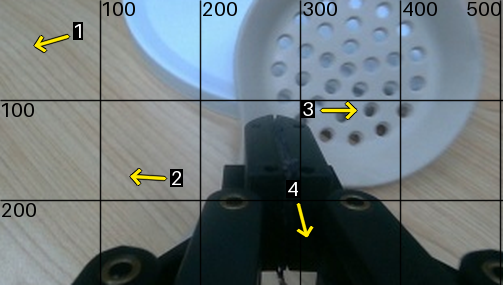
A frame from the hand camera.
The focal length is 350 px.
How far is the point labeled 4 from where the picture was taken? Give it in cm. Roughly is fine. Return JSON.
{"result_cm": 8}
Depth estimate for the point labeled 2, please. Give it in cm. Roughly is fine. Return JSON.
{"result_cm": 15}
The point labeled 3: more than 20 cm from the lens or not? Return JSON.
{"result": false}
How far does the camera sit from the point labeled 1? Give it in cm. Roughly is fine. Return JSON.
{"result_cm": 19}
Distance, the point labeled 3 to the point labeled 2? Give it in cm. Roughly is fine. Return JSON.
{"result_cm": 10}
